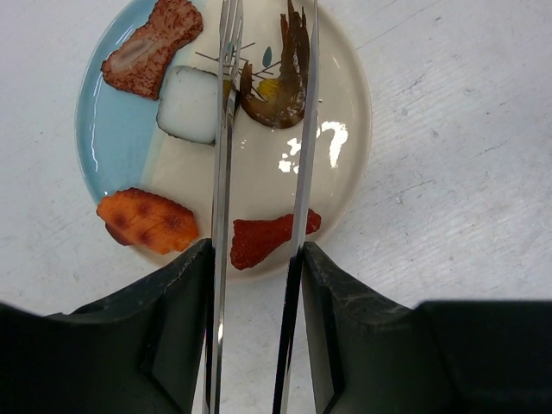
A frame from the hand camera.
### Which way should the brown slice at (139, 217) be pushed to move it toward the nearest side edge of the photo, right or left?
Left.

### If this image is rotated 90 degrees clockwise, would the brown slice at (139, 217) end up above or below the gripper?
Above.

